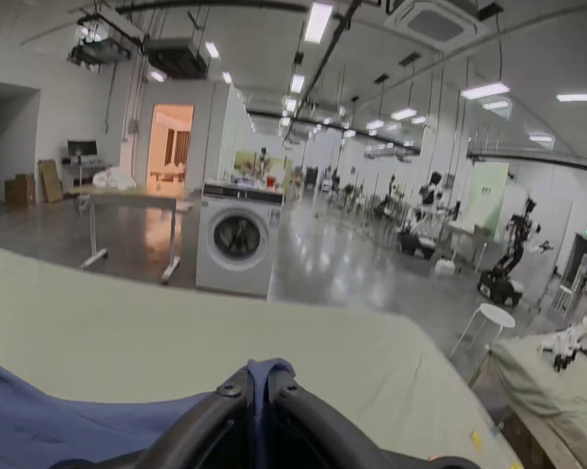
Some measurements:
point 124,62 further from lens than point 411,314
Yes
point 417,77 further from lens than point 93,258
Yes
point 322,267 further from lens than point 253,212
Yes
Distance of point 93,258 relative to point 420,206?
497 centimeters
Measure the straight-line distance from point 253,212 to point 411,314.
173 centimeters
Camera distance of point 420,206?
454 centimeters
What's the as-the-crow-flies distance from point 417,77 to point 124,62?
747 centimeters
